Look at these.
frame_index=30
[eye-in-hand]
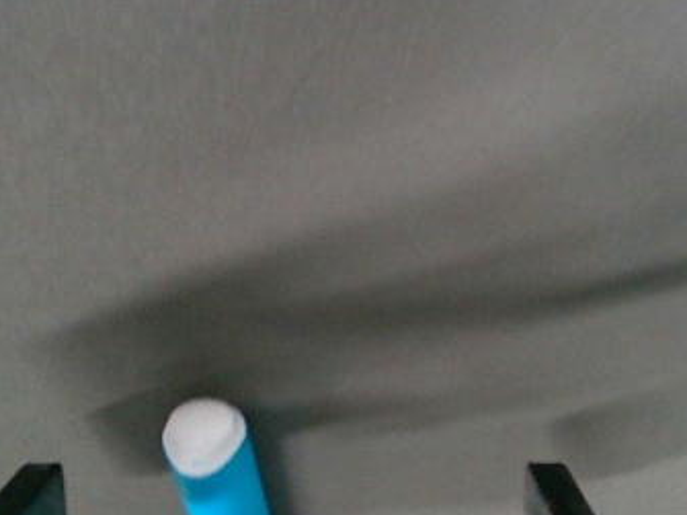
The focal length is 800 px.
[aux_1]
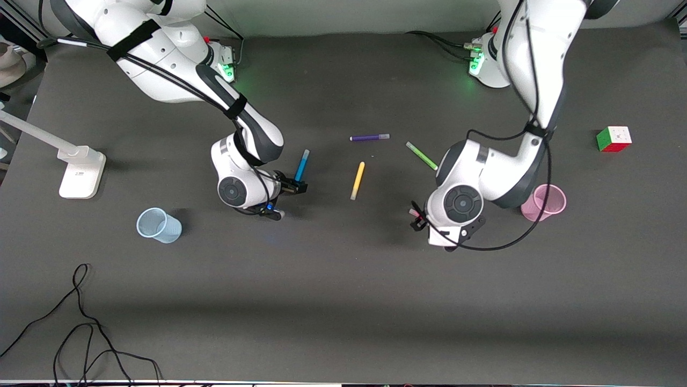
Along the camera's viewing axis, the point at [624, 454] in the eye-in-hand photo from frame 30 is 0.153 metres out.
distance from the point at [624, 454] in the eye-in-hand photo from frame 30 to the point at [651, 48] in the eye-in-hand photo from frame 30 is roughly 0.084 metres
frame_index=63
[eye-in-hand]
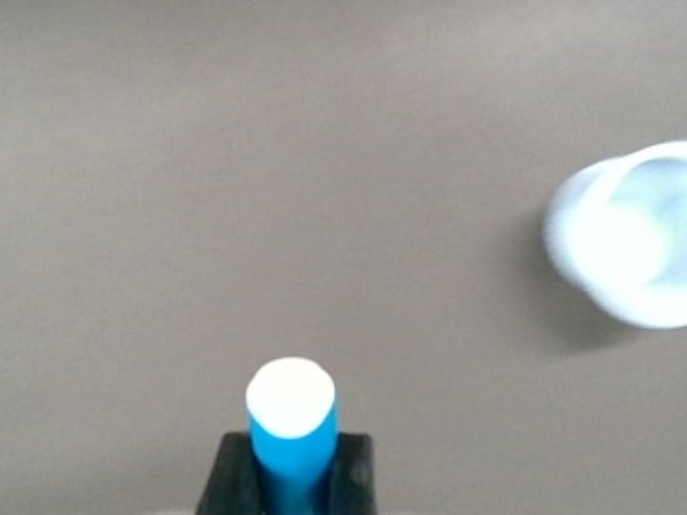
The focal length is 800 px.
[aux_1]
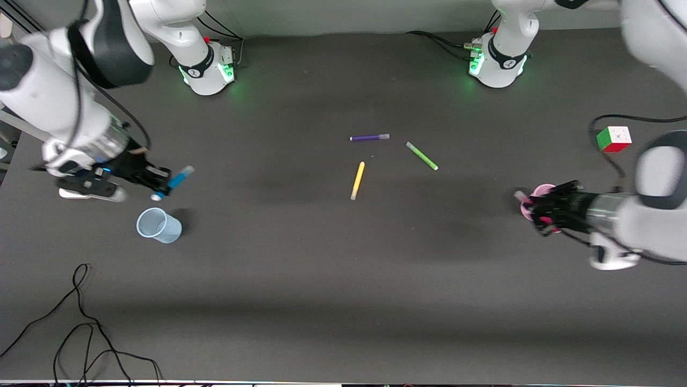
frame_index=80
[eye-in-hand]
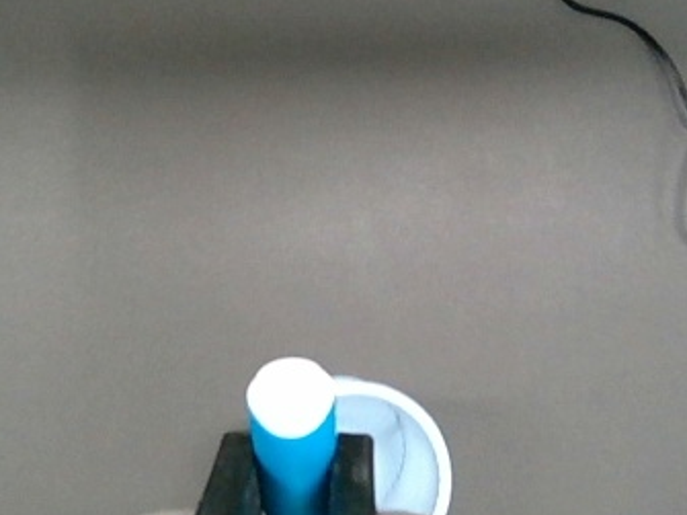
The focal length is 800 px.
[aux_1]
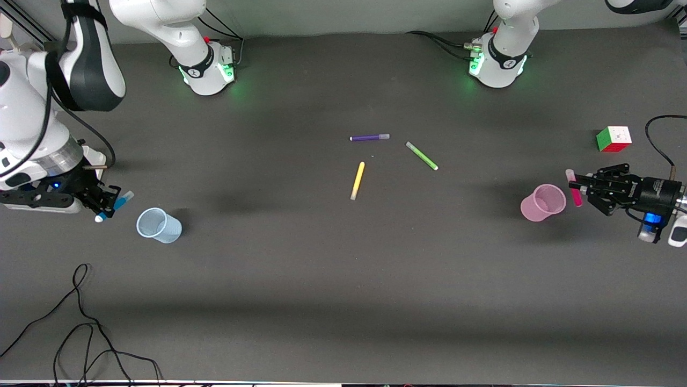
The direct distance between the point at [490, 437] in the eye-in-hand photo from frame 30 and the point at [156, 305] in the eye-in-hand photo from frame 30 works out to 0.066 metres.
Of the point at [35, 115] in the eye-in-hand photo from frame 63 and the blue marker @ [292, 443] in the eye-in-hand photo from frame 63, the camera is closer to the blue marker @ [292, 443] in the eye-in-hand photo from frame 63.
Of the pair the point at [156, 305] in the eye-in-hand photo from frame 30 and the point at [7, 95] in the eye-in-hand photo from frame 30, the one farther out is the point at [156, 305] in the eye-in-hand photo from frame 30.
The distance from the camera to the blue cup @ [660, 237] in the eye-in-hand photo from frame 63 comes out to 0.476 metres.
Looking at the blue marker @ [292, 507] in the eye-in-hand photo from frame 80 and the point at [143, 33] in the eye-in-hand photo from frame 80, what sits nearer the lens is the blue marker @ [292, 507] in the eye-in-hand photo from frame 80.
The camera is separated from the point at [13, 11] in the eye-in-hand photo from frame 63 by 0.492 metres.
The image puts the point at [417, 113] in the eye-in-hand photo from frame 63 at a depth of 0.487 metres.
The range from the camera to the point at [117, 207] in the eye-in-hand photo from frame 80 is 0.466 metres.
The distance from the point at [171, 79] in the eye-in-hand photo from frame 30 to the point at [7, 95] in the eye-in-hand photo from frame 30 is 0.022 metres.
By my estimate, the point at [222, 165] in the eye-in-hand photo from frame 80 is 0.476 metres from the camera.
